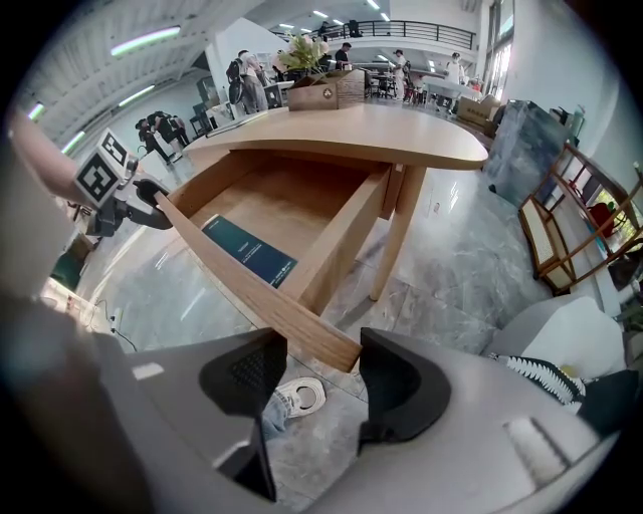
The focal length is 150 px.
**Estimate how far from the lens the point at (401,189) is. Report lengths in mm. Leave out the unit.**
203

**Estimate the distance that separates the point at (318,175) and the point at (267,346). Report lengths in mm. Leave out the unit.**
225

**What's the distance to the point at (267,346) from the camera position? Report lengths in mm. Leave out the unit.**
67

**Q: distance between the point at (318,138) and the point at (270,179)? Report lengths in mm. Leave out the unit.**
110

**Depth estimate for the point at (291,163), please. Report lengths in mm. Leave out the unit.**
304

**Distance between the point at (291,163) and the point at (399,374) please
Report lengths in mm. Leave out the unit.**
376

